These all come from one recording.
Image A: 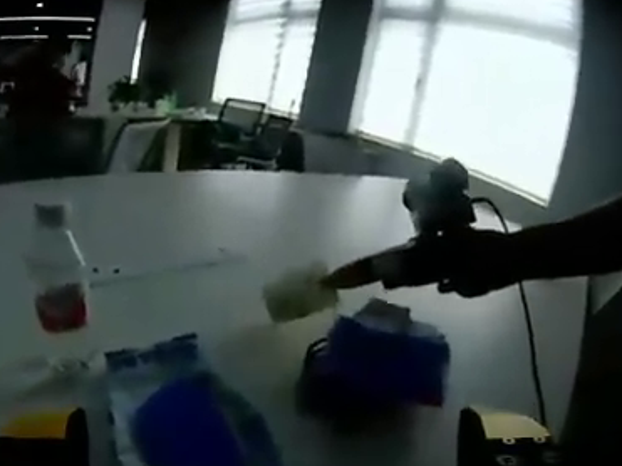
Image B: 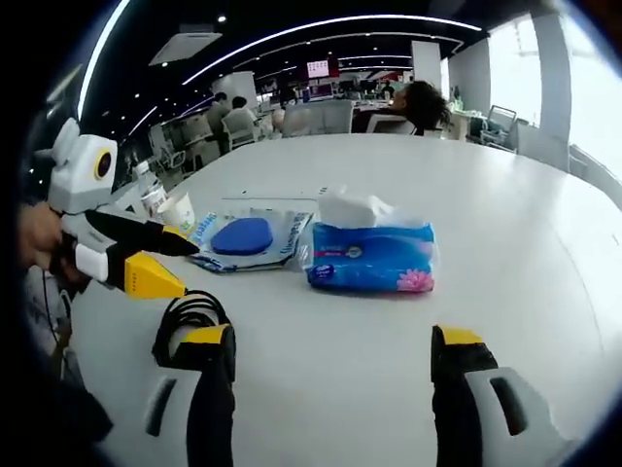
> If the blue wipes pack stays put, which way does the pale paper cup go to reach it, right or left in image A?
left
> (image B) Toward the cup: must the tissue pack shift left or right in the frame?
left
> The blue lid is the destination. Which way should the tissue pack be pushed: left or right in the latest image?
left
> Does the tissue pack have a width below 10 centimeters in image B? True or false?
true
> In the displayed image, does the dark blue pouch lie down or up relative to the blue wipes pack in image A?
up
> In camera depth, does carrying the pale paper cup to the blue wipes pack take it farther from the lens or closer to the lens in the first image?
closer
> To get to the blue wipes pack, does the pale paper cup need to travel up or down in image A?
down
